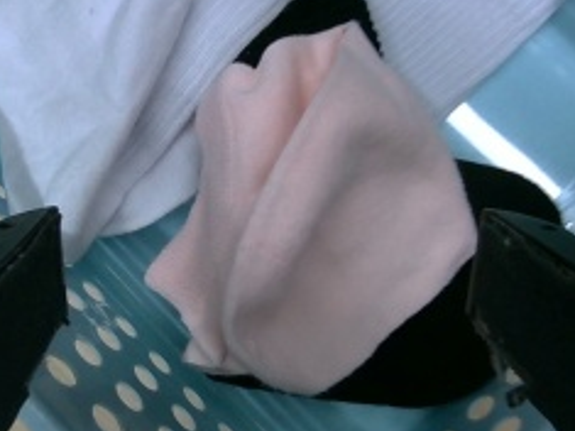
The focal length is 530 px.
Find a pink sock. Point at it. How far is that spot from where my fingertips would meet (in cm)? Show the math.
Where the fingertips would meet: pixel (263, 233), depth ≈ 11.2 cm
Pink sock: pixel (316, 214), depth ≈ 12.2 cm
Ahead = object depth - fingertip depth = 12.2 - 11.2 = 1.0 cm
Right of the fingertips ≈ 1.3 cm
Down from the fingertips ≈ -0.4 cm
Straight-line distance = sqrt(ahead^2 + right^2 + down^2) = sqrt(1.0^2 + 1.3^2 + (-0.4)^2) = 1.7 cm
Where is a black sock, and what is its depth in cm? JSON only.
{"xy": [424, 351], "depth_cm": 15.9}
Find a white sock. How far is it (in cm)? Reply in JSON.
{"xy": [72, 45], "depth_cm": 16.0}
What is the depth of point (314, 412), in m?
0.176
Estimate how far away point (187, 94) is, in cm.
16.1
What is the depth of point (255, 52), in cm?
16.0
